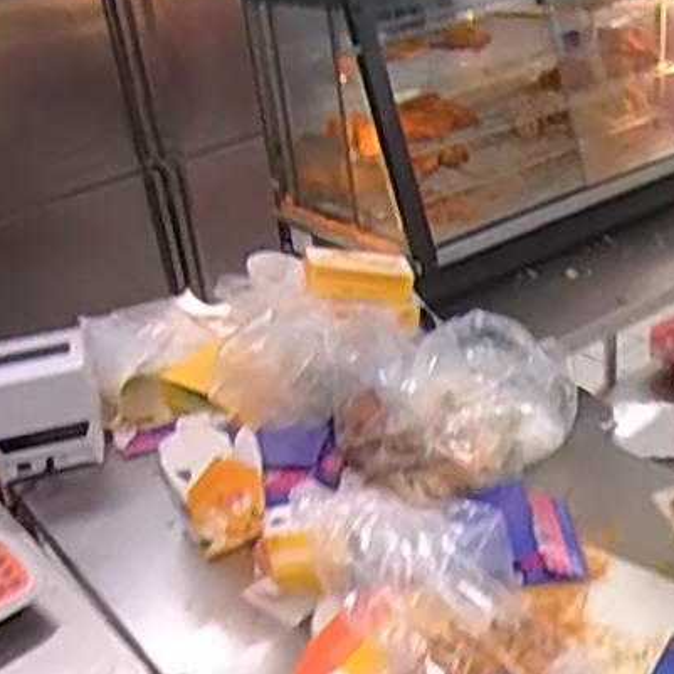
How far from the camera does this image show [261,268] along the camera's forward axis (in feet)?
6.796

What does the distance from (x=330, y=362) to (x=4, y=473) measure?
0.543 m

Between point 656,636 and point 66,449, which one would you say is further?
point 66,449

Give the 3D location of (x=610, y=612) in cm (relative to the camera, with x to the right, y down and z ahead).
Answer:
(30.9, 31.1, 113.1)

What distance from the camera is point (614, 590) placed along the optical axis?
1168 millimetres

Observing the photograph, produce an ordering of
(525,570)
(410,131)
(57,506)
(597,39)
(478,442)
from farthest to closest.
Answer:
(597,39) > (410,131) > (57,506) > (478,442) > (525,570)

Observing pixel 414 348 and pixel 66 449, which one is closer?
pixel 414 348

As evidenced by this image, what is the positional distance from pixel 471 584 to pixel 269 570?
0.284m

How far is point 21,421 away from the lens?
1.613 metres

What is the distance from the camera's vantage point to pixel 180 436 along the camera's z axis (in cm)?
141.9

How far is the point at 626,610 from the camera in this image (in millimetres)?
1128

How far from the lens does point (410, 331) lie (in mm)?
1702

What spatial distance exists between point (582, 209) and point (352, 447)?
92.7cm

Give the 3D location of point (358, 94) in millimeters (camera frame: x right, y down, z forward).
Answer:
(40, -431, 1850)

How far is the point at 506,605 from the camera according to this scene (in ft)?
3.744

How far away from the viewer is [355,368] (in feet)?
4.836

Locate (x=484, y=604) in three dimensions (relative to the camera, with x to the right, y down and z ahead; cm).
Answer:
(16.1, 29.2, 110.3)

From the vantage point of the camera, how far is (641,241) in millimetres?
2158

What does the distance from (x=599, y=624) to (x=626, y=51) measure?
165.0cm

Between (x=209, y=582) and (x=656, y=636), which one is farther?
(x=209, y=582)

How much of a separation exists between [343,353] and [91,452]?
50.1cm

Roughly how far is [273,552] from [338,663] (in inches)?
6.55

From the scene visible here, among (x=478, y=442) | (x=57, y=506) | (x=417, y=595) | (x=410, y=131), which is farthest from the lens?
(x=410, y=131)
